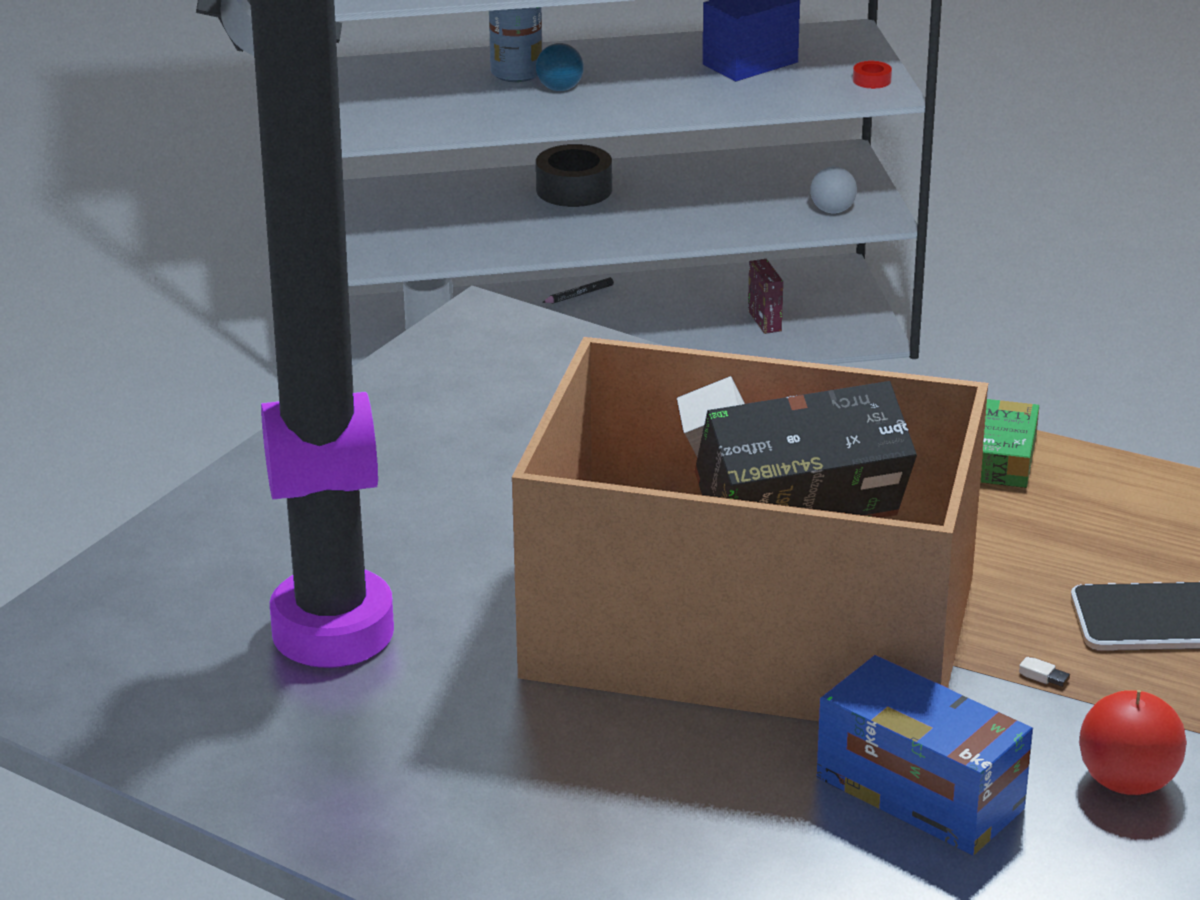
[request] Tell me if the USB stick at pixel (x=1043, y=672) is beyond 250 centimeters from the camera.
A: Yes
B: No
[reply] B
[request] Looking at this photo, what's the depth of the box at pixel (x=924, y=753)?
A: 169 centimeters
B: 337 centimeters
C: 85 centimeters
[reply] A
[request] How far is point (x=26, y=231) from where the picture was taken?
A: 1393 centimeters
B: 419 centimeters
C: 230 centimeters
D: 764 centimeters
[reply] B
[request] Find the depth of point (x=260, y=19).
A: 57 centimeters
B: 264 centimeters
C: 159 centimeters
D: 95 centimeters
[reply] C
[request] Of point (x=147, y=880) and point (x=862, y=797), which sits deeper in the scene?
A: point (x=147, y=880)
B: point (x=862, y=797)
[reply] A
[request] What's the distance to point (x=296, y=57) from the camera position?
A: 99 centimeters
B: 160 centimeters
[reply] B
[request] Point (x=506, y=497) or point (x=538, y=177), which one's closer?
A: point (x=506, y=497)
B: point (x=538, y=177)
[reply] A
